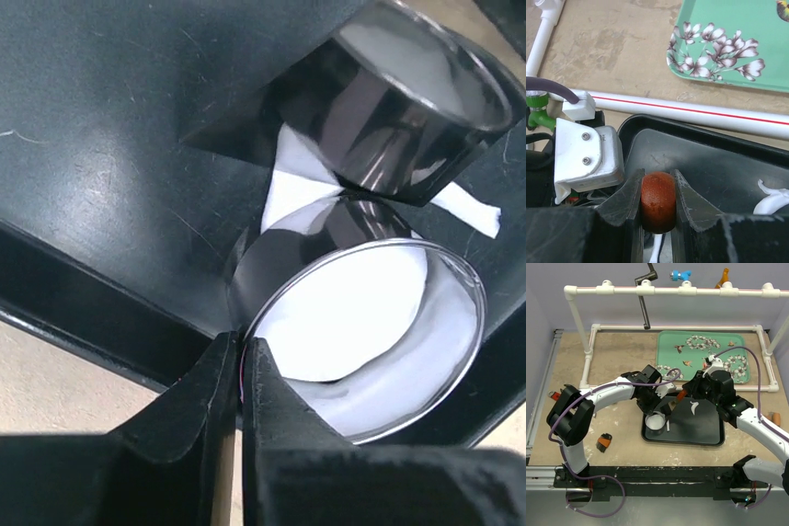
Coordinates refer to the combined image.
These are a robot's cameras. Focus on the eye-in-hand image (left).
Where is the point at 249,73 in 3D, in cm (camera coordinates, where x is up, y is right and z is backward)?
(5.6, -0.4, -13.9)

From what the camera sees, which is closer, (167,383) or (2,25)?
(2,25)

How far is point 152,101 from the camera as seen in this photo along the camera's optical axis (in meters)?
0.14

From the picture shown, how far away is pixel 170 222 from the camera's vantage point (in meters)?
0.16

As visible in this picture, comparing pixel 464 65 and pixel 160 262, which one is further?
pixel 160 262

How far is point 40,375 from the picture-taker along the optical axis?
0.17m

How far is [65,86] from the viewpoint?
0.438ft

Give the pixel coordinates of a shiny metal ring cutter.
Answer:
(454,362)

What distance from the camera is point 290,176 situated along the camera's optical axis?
14.8cm

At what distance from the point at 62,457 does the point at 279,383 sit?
7.1cm

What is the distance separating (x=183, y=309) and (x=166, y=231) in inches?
1.19

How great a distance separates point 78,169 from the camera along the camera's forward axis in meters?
0.14

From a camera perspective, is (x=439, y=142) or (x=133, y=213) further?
(x=133, y=213)

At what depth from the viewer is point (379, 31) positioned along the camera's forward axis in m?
0.13

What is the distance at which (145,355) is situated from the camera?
15.0cm

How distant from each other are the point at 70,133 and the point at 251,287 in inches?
2.75

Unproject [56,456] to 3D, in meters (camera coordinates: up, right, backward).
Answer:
(-0.014, -0.014, -0.033)

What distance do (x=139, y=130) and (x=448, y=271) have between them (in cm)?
10.5

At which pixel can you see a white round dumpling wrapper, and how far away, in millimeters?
(349, 312), 155 millimeters
